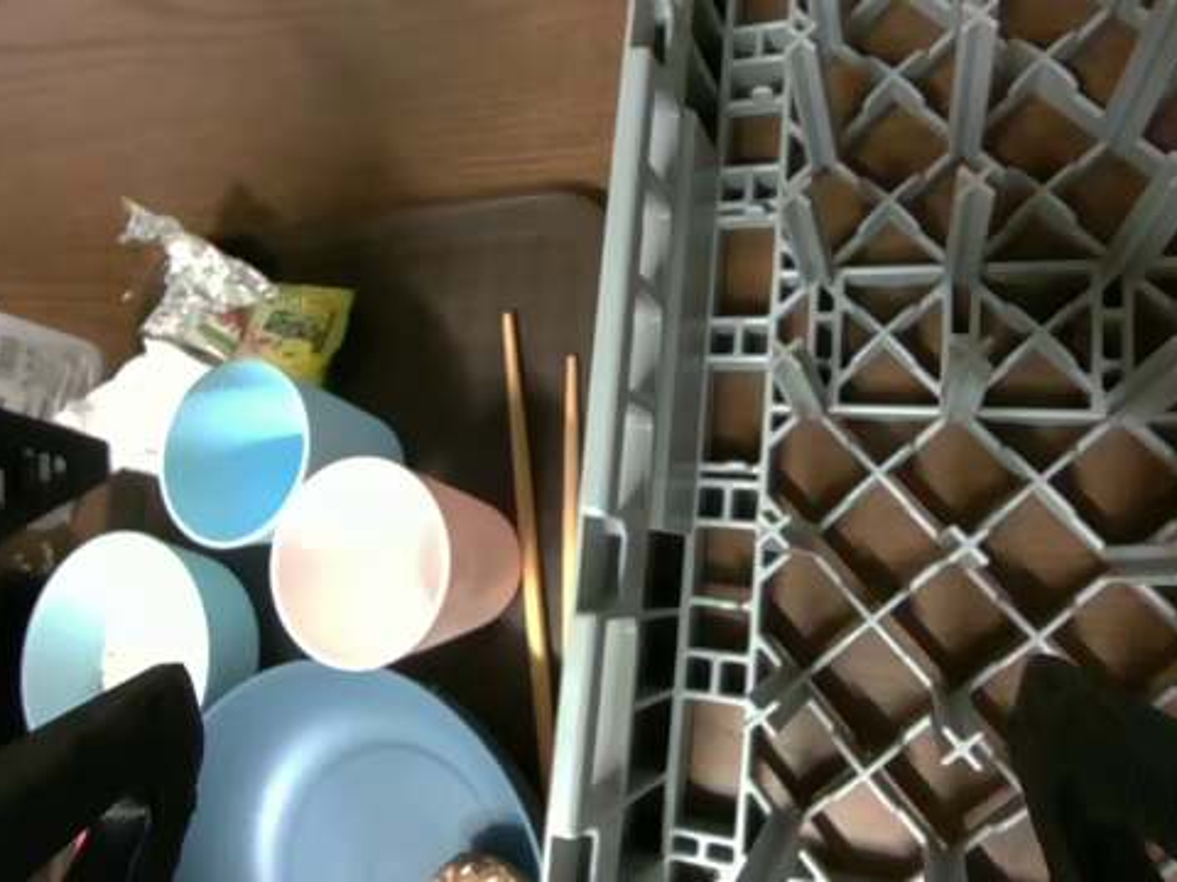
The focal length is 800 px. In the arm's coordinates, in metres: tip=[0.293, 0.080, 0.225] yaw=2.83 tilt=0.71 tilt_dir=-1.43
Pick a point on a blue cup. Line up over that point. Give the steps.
Blue cup: at (258, 427)
Where the gripper would land: (819, 642)
Offset right in the image ~ -0.232 m
Offset up in the image ~ 0.088 m
Image right, in the arm's axes = (cos(yaw), sin(yaw)) = (cos(2.83), sin(2.83)) = (-0.952, 0.307)
Image up, in the arm's axes = (-sin(yaw), cos(yaw)) = (-0.307, -0.952)
Move = offset right * image right + offset up * image up = -0.232 * (-0.952, 0.307) + 0.088 * (-0.307, -0.952) = (0.194, -0.155) m
Target = tip + move = (0.293, 0.080) + (0.194, -0.155) = (0.487, -0.075) m
Distance to move = sqrt(0.194**2 + (-0.155)**2) = 0.248 m
Lined up before moving (within 0.02 m)? 0.248 >= 0.02, so no
